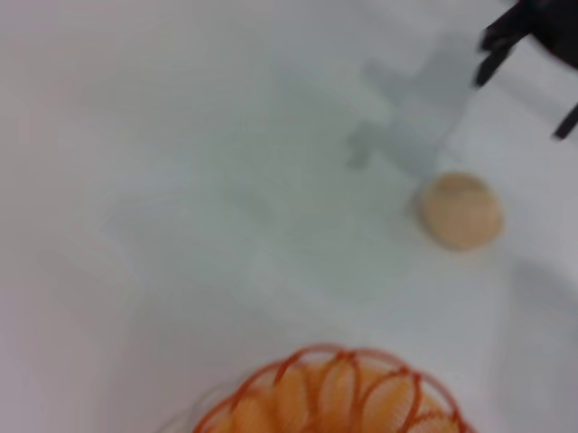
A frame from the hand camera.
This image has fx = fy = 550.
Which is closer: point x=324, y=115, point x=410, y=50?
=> point x=324, y=115
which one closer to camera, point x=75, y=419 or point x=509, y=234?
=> point x=75, y=419
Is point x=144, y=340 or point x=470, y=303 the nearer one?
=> point x=144, y=340
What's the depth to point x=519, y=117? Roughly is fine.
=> approximately 63 centimeters
